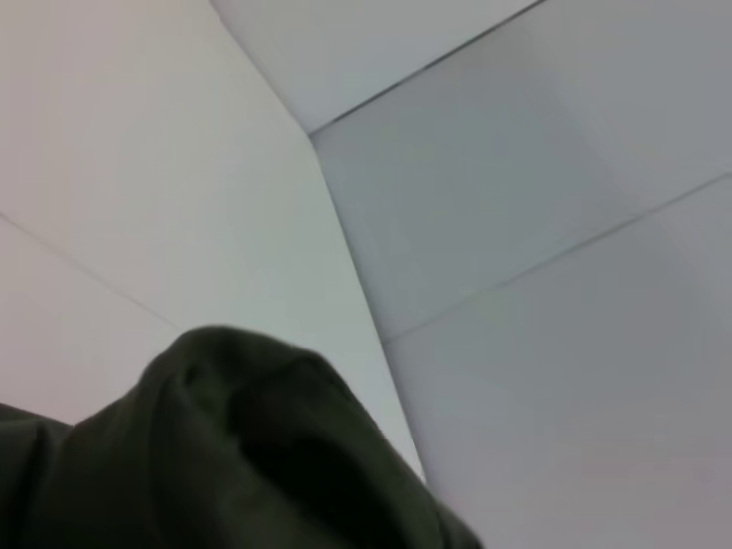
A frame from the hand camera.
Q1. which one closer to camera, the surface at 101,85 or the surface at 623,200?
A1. Of the surface at 101,85 and the surface at 623,200, the shallower in depth is the surface at 101,85.

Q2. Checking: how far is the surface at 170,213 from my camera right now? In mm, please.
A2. The camera sees the surface at 170,213 at a depth of 473 mm.

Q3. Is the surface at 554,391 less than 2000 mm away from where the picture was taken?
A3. yes

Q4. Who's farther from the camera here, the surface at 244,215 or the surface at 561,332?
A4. In terms of distance to the camera, between the surface at 244,215 and the surface at 561,332 the larger belongs to the surface at 561,332.

